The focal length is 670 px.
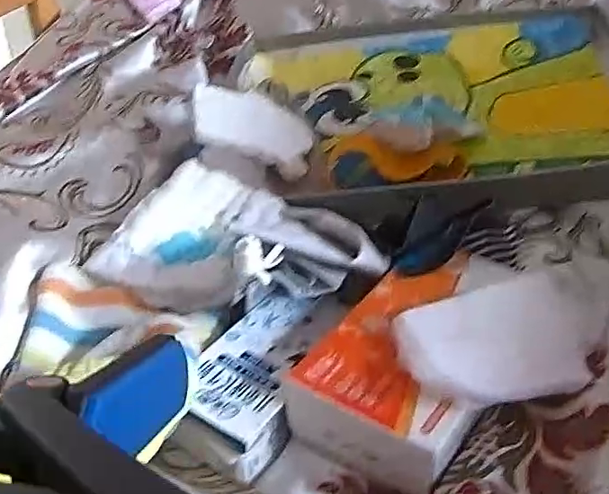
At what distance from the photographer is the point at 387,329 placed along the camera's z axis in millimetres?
314

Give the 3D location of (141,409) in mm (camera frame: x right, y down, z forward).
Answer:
(-28, 27, 108)

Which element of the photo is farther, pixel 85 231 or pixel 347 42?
pixel 347 42

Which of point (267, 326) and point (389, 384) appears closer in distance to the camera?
point (389, 384)

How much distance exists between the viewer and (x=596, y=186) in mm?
419

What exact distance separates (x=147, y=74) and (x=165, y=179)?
0.556 feet

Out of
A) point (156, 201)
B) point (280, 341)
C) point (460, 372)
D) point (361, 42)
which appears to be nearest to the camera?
point (460, 372)

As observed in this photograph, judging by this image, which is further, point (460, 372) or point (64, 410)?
point (460, 372)

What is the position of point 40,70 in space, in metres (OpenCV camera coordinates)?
(-0.290, -0.182, 0.665)

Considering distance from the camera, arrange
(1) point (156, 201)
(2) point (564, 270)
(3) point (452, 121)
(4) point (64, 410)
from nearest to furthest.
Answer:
(4) point (64, 410), (2) point (564, 270), (1) point (156, 201), (3) point (452, 121)

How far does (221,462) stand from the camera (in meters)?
0.293

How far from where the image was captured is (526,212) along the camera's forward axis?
44.0cm

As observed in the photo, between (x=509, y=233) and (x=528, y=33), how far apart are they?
0.329 metres

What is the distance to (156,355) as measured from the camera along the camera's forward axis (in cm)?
11.9

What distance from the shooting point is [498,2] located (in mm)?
635

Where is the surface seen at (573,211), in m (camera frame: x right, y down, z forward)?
(0.183, -0.023, 0.431)

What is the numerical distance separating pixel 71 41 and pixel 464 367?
2.058ft

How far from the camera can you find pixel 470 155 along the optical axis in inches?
19.61

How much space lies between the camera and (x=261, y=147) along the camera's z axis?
0.477 meters

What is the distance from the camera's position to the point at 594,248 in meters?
0.395

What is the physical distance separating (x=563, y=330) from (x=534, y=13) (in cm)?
40.8

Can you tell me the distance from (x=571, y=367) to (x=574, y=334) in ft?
0.063

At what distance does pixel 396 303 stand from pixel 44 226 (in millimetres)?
238
